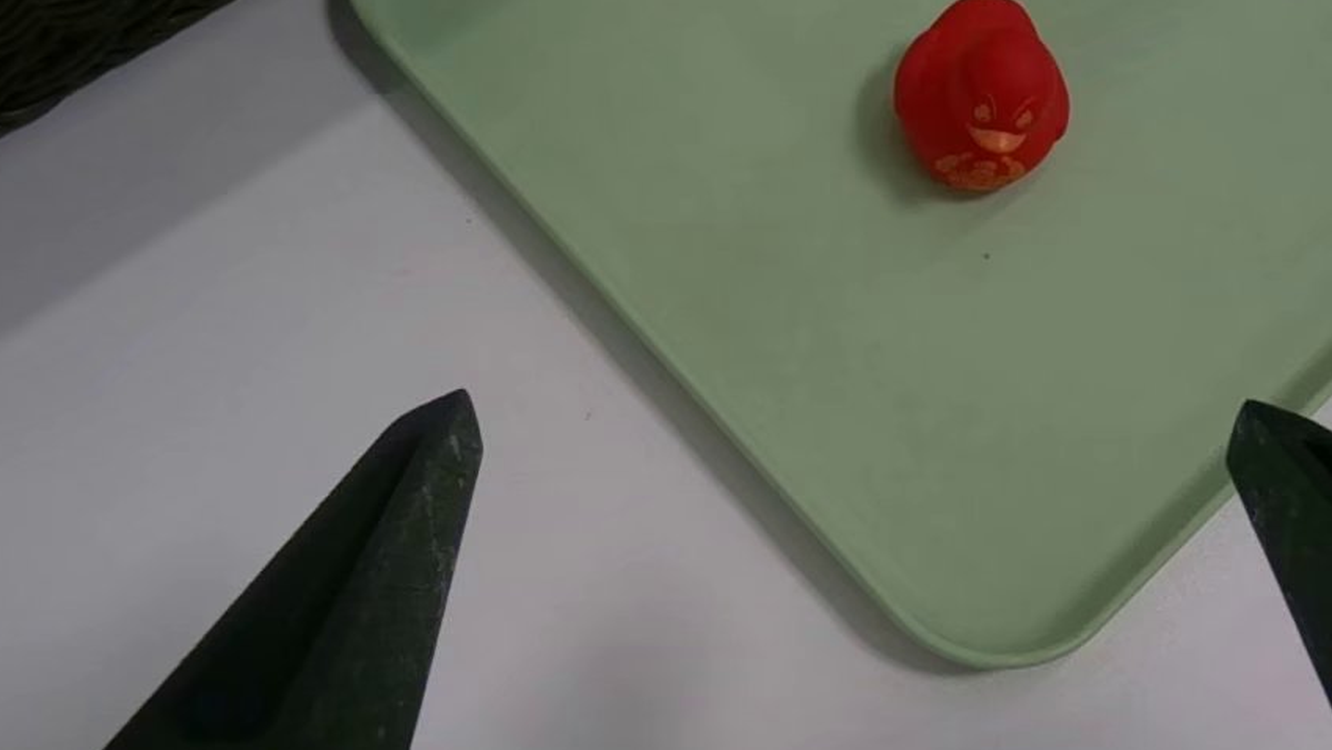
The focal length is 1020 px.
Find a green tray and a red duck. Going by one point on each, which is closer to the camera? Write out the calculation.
Green tray: pixel (1190, 300), depth ≈ 27.4 cm
Red duck: pixel (979, 94), depth ≈ 24.5 cm
Compare the depths: 24.5 < 27.4
Closer: red duck
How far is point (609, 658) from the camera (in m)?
0.24
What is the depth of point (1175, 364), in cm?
26.8
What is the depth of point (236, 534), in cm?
23.6
